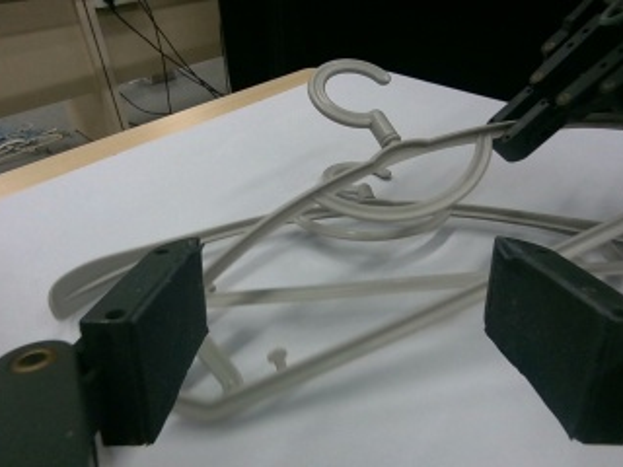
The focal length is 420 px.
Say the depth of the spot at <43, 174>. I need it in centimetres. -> approximately 44.6 centimetres
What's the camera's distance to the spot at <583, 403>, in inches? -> approximately 2.7 inches
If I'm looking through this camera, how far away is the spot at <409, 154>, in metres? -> approximately 0.272 metres
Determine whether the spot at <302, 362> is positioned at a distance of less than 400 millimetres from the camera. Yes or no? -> yes
